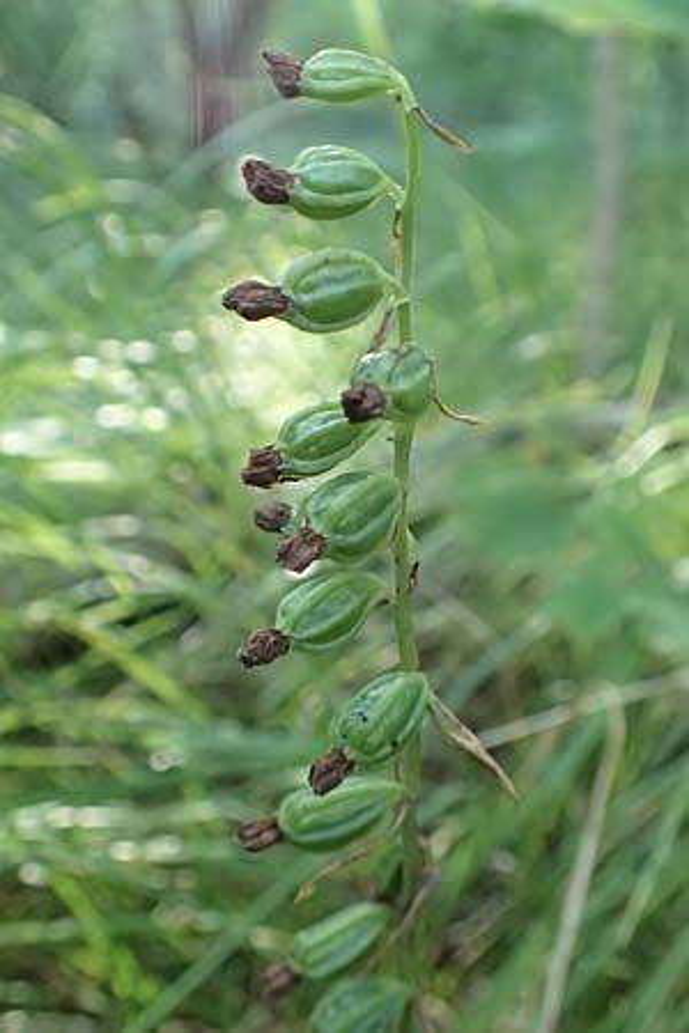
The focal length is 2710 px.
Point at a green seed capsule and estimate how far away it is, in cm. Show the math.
Pixel: (336, 813)
Edge pixels: (281, 829), (403, 793)
Apparent span = √((403 − 281)² + (829 − 793)²) = 127 px
True span ≈ 1.1 cm
Depth = focal length × true span ÷ apparent span = 2710 × 1.1 ÷ 127 = 23.5 cm
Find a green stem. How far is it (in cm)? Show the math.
Pixel: (400, 538)
Edge pixels: (407, 111), (407, 903)
Apparent span = 903 − 111 = 792 px
True span ≈ 7.2 cm
Depth = focal length × true span ÷ apparent span = 2710 × 7.2 ÷ 792 = 24.6 cm
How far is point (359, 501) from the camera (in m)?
0.226
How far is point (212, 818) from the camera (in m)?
0.321
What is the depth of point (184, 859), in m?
0.318
